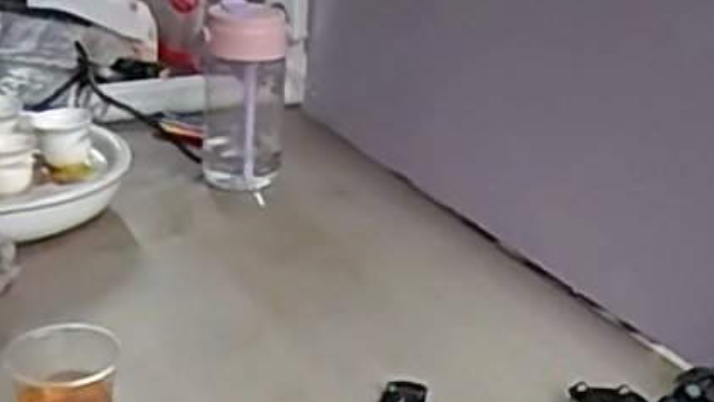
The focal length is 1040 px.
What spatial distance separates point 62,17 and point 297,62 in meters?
0.29

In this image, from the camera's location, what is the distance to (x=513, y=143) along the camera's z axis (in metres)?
1.42

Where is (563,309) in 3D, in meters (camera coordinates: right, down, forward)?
(0.171, 0.090, 0.853)

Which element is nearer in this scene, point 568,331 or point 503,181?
point 568,331

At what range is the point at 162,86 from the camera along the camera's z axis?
123.8cm

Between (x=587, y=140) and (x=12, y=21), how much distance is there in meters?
0.75

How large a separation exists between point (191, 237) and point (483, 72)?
23.56 inches

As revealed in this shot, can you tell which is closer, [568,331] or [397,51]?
[568,331]

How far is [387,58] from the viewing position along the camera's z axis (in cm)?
140.0

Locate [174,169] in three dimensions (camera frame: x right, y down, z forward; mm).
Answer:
(-188, -33, 1087)

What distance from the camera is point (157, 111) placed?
121.5cm

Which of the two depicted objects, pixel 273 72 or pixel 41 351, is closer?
pixel 41 351

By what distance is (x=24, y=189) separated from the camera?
2.942 ft

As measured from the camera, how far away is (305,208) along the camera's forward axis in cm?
103.2

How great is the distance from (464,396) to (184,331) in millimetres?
224

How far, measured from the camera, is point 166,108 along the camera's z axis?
1214mm

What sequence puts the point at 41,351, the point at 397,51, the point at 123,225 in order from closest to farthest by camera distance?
the point at 41,351, the point at 123,225, the point at 397,51

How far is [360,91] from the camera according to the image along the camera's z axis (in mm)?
1397

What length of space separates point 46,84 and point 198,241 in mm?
382

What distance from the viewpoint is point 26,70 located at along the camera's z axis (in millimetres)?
1237

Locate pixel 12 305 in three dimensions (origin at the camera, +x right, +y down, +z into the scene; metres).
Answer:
(-0.263, 0.080, 0.815)

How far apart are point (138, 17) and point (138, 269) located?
0.56 meters

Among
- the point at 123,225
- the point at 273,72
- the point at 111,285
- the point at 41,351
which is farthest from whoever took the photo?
the point at 273,72
